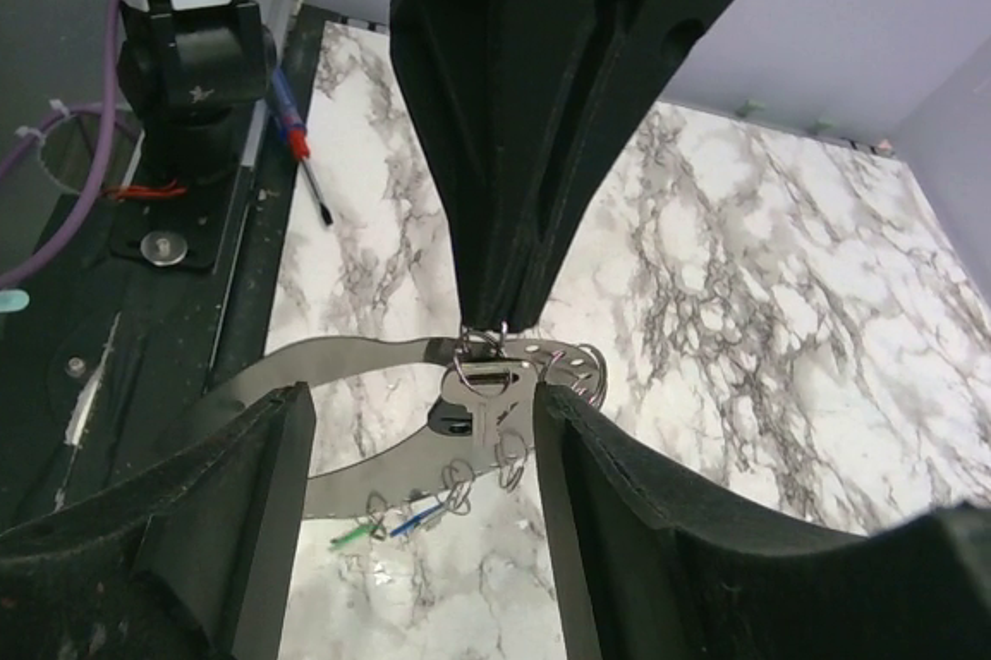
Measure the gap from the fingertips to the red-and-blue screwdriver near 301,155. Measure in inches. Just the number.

17.2

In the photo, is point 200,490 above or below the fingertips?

below

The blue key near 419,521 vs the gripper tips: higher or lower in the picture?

lower

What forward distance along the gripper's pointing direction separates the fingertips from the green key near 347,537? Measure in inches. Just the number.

2.8

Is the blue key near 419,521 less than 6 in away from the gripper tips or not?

no

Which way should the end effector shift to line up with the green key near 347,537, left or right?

left

